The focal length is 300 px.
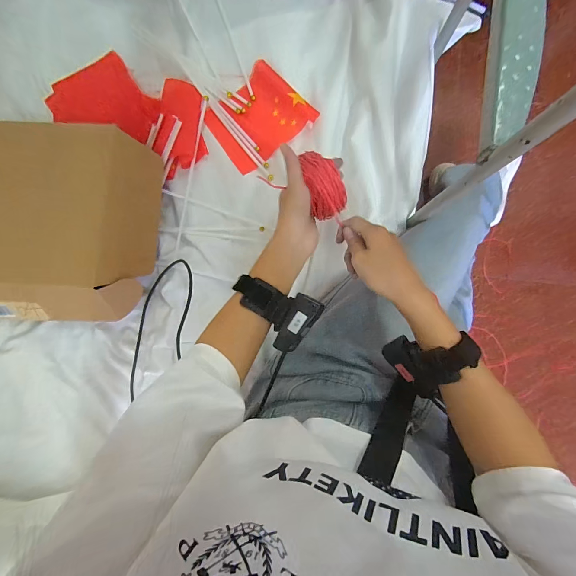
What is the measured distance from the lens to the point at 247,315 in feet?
1.148

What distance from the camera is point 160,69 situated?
550mm

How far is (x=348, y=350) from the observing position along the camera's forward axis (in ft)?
1.325

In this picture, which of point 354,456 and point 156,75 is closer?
point 354,456

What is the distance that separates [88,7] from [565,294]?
154.1 centimetres

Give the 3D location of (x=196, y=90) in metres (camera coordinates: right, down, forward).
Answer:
(-0.159, -0.343, 0.527)

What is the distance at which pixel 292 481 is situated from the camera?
0.787ft

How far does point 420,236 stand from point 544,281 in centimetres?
94.3

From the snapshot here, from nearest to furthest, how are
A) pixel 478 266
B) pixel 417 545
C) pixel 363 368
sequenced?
pixel 417 545, pixel 363 368, pixel 478 266

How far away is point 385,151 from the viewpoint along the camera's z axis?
1.584 ft

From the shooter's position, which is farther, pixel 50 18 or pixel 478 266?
pixel 478 266

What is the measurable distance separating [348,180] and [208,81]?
30.3cm

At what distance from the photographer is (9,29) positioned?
58.0cm

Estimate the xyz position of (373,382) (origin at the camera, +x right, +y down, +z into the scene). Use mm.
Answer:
(108, 120, 384)

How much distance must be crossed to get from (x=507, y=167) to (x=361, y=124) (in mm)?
566

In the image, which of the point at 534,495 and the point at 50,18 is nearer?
the point at 534,495

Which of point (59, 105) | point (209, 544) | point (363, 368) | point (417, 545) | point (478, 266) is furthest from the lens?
point (478, 266)

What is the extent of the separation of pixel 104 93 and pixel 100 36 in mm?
146

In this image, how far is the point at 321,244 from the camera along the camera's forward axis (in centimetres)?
50.0

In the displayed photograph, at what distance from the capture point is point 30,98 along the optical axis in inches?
22.51

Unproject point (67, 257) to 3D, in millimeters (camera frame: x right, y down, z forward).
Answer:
(-347, -49, 477)

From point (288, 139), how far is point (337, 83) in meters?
0.125

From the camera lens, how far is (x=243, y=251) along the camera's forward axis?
517mm
